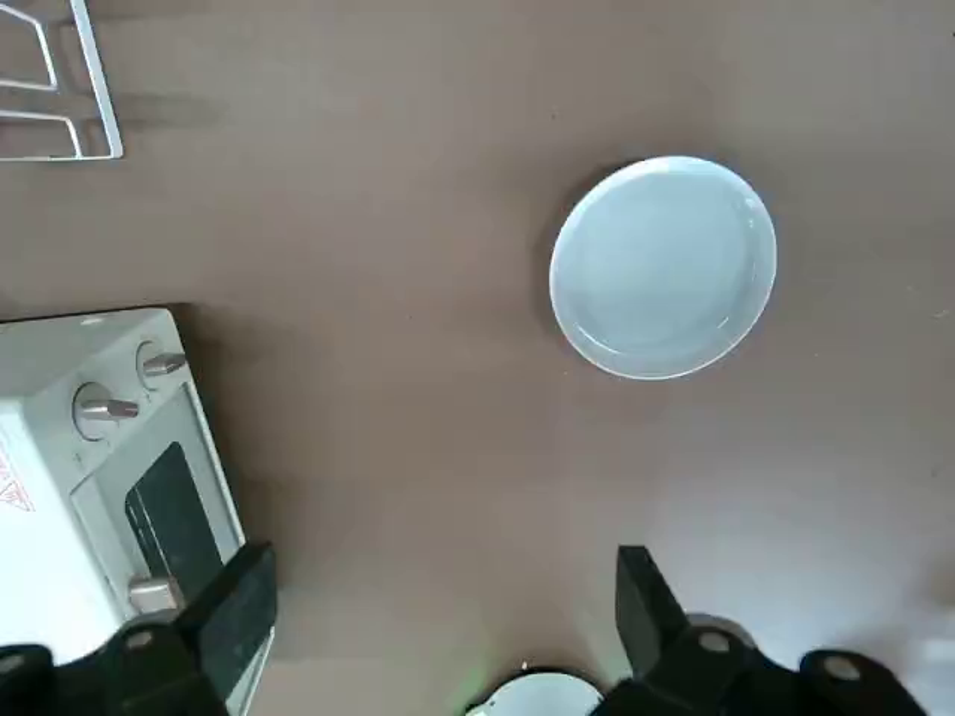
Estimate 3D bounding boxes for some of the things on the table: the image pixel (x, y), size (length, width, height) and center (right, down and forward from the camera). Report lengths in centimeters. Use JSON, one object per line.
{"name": "white round object", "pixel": [666, 264], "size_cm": [18.1, 17.8, 1.8], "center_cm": [15.3, -7.0, 48.3]}

